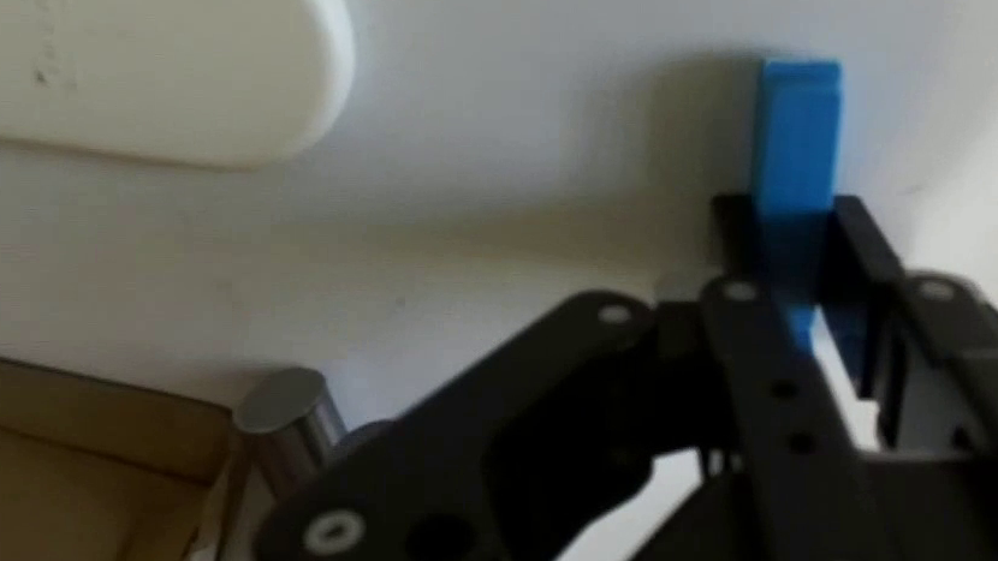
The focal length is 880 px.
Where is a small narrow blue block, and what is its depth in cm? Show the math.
Pixel: (795, 87)
Edge pixels: (752, 198), (831, 205)
Size in the image = √((831 − 752)² + (205 − 198)²) = 79 px
Real size ≈ 1.4 cm
Depth = focal length × real size ÷ size in the image = 880 × 1.4 ÷ 79 = 15.6 cm
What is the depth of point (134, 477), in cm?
19.2
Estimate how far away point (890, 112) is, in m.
0.162
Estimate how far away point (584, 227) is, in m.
0.173
